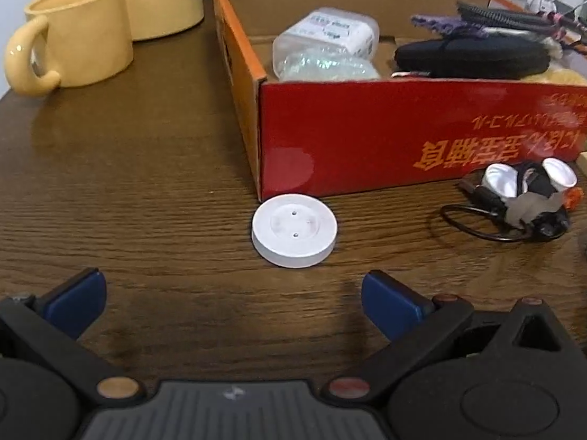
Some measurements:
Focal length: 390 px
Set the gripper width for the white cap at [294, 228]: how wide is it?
3.9 centimeters

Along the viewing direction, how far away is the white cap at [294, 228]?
18.0 centimeters

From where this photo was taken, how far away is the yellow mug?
29.1 centimeters

